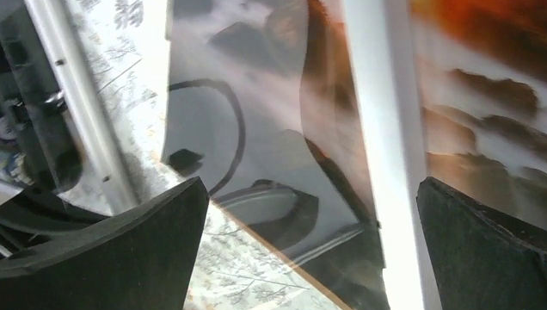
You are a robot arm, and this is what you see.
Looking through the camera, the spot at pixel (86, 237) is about 9 centimeters away.
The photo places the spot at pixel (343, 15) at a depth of 18 centimeters.
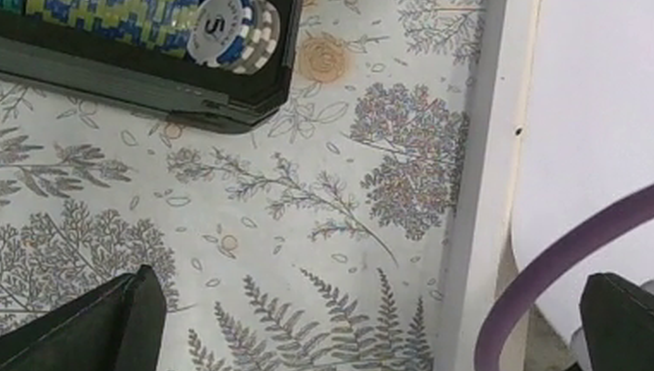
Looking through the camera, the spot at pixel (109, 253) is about 35 centimeters away.
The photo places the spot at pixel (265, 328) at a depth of 37 centimeters.
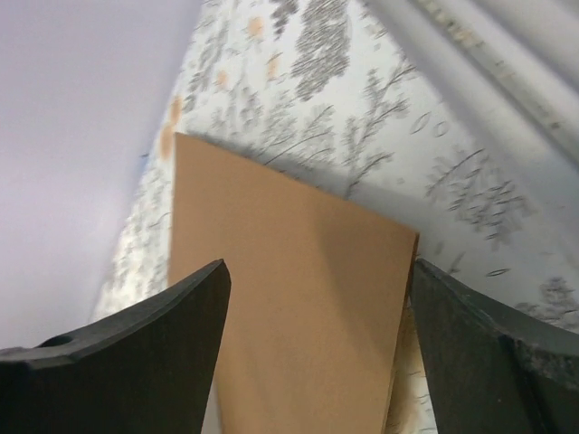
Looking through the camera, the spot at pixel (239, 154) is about 31 centimeters away.
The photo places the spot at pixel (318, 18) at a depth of 23 centimeters.
